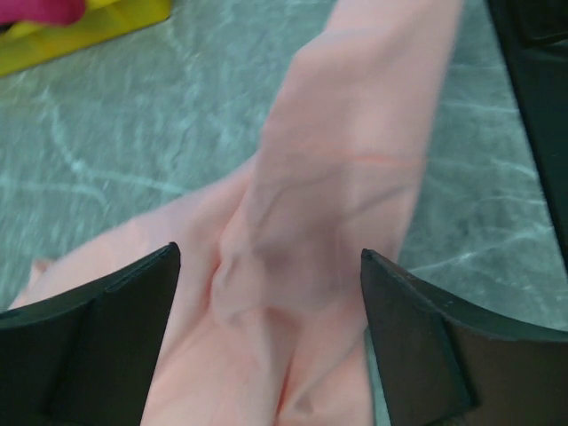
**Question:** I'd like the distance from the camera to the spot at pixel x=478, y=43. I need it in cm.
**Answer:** 28.7 cm.

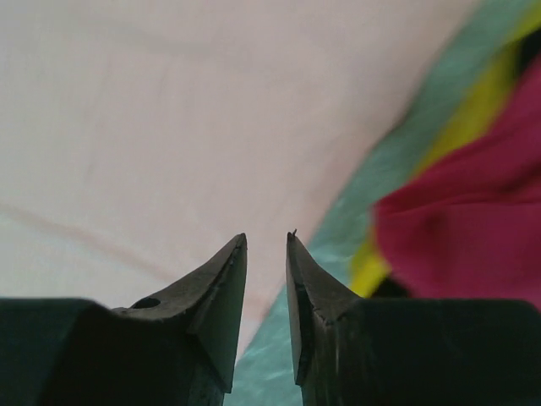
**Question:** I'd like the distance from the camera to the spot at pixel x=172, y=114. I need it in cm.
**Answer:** 25.0 cm.

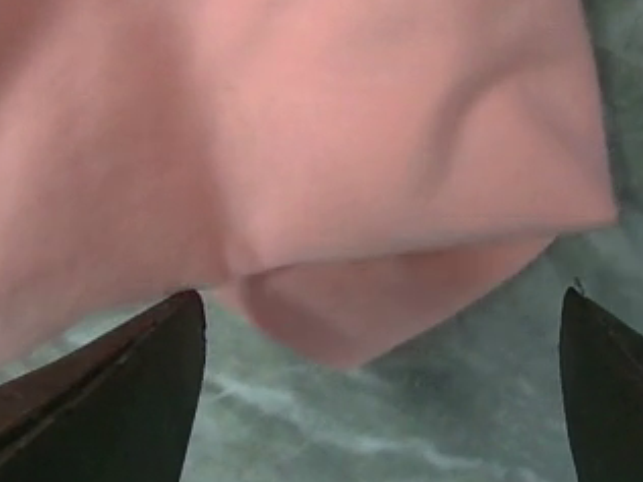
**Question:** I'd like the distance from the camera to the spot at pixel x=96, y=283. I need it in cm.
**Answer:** 13.3 cm.

